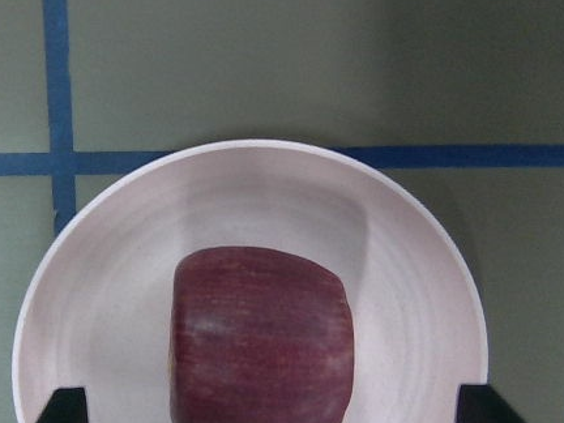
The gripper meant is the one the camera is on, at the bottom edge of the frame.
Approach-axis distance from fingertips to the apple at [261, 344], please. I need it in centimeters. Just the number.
3.8
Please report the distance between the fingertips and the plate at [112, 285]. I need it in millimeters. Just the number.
120
